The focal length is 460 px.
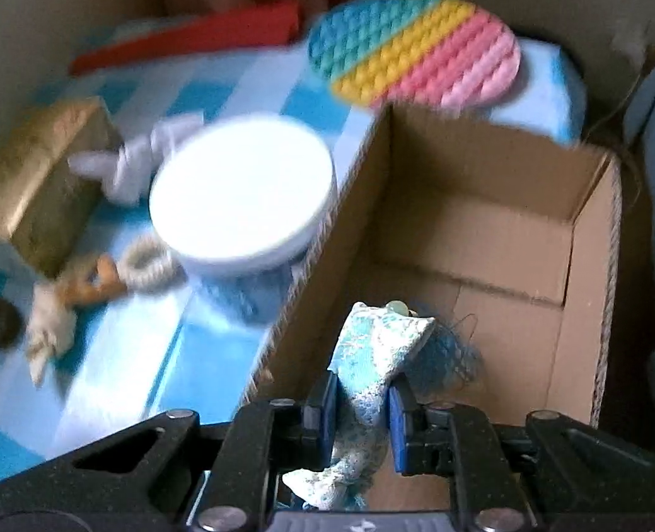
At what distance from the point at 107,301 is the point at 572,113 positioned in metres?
0.393

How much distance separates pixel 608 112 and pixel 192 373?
3.812ft

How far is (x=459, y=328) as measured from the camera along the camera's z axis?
0.818 ft

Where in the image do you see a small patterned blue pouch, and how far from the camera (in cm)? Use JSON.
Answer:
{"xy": [379, 347], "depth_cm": 13.4}

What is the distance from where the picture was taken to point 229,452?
76 mm

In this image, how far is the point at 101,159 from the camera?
0.296 meters

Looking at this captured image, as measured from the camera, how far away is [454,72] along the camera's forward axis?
0.365 meters

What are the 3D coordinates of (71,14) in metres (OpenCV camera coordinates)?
(-0.329, -0.316, 0.468)

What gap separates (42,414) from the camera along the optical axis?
0.247 metres

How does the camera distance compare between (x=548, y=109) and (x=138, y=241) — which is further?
(x=548, y=109)

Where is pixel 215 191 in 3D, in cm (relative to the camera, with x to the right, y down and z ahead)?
(-5.7, -3.7, 23.1)

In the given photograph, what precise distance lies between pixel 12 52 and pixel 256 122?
1.266 feet

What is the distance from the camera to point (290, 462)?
0.306ft

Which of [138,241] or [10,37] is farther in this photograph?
[10,37]

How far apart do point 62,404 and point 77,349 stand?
3.8 cm

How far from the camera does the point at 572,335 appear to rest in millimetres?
213

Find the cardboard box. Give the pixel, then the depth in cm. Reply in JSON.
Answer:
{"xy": [594, 246], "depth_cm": 21.4}

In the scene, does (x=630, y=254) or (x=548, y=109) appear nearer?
(x=548, y=109)

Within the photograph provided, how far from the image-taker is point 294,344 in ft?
0.681
